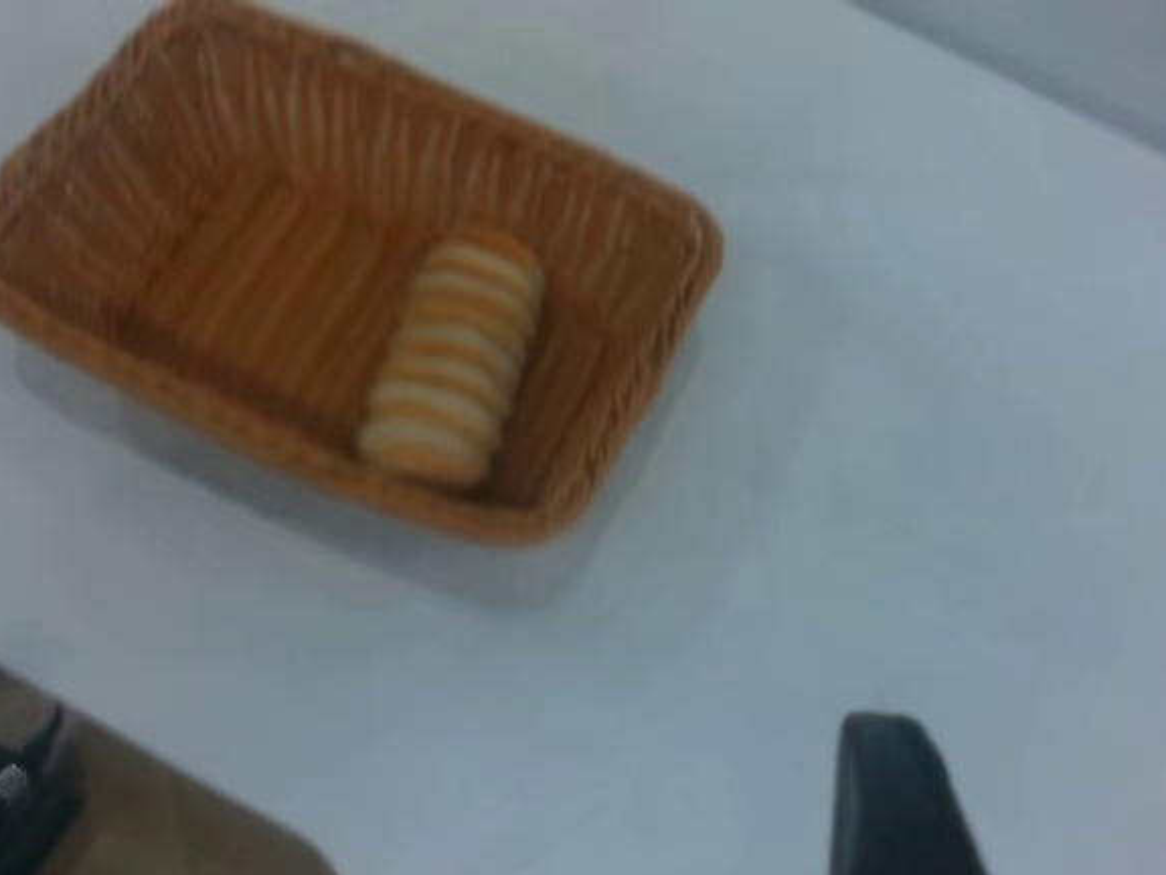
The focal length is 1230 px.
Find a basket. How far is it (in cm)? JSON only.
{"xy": [211, 231], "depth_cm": 62.6}
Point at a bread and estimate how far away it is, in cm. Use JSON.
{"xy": [444, 385], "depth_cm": 54.2}
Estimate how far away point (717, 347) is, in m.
0.640
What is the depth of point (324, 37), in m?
0.589
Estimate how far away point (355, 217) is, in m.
0.639
